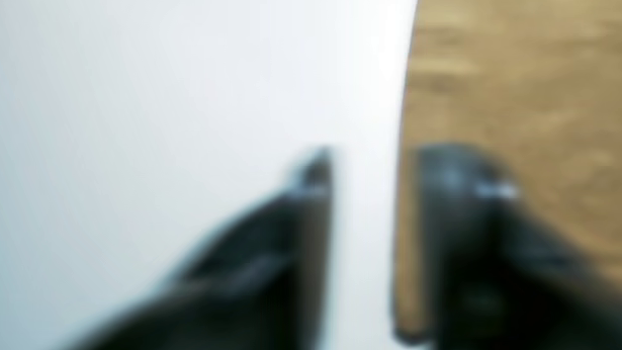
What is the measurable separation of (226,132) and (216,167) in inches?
0.65

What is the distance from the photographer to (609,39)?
213 mm

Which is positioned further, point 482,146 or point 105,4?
point 105,4

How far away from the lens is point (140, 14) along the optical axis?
0.282m

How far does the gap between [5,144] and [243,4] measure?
0.405 ft

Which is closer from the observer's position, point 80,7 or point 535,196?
point 535,196

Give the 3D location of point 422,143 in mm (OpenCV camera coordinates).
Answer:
(44, -12, 213)

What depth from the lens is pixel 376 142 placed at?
219 millimetres

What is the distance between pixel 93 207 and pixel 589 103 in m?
0.205

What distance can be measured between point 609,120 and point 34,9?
27.7 cm

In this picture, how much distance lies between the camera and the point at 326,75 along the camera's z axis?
23.9cm

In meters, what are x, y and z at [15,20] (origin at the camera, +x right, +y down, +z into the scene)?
(-0.144, -0.076, 0.302)

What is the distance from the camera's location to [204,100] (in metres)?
0.250

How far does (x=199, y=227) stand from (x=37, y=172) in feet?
0.272

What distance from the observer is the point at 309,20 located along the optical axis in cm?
25.4

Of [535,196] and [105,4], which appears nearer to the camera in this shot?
[535,196]

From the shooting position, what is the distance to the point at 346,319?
0.636 ft

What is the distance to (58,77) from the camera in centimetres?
27.7

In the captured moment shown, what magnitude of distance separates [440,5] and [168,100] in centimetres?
12.6

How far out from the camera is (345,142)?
223 millimetres

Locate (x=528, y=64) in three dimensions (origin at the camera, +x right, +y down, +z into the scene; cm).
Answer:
(8.9, -4.5, 21.7)
